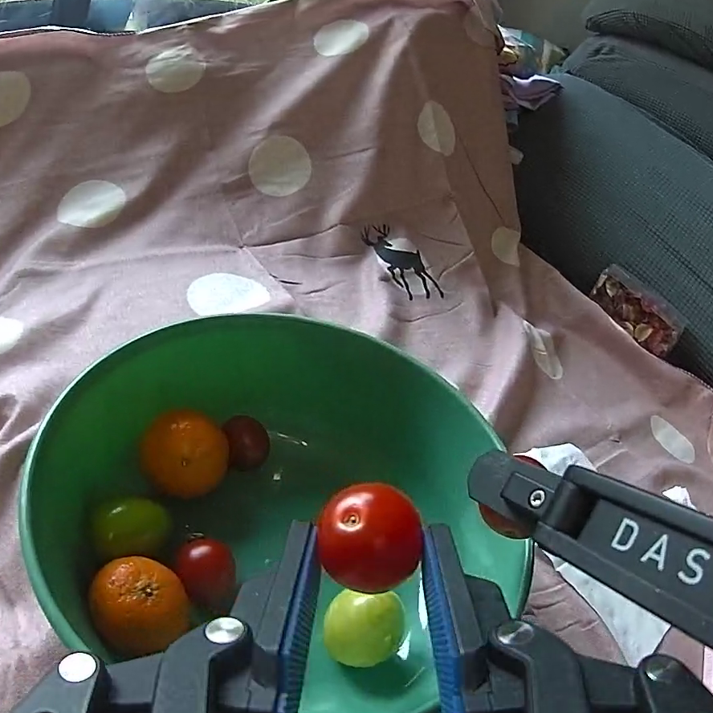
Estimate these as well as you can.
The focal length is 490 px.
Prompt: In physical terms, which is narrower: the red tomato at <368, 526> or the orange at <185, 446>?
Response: red tomato

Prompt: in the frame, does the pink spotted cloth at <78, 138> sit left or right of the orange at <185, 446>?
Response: left

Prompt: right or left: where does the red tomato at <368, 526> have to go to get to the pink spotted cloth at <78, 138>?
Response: left

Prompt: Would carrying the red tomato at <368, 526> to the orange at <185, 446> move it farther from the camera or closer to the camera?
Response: farther

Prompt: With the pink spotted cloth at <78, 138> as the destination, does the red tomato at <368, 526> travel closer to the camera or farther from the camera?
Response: farther

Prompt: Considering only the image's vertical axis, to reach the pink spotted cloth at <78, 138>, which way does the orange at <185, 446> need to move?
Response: up

